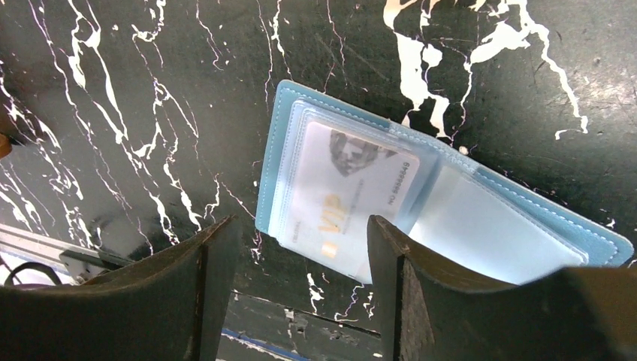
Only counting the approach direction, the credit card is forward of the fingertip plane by 2.3 cm.
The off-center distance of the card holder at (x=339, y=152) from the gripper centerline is 1.8 cm right.
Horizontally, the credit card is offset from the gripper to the right.
